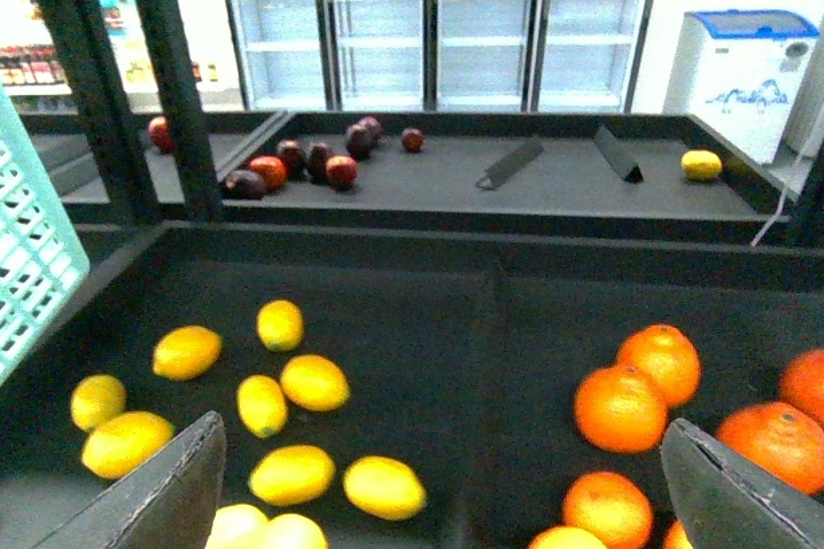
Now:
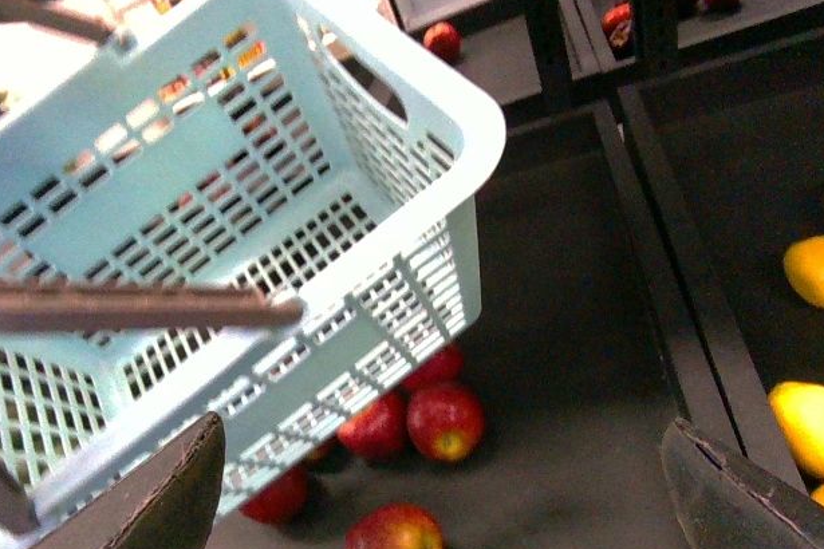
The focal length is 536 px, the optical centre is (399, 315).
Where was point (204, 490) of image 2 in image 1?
on the gripper
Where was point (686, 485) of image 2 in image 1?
on the gripper
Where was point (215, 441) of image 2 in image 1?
on the gripper
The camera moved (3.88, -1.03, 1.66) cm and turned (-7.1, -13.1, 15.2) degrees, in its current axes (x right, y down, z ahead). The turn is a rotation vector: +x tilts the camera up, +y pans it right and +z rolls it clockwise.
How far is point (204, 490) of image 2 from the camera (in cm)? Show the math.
Match in image 1: it moves with the camera, so can't triangulate
Depth by eye ≈ 8.9 cm
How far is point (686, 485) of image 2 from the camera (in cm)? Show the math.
Match in image 1: it moves with the camera, so can't triangulate
Depth by eye ≈ 9.2 cm
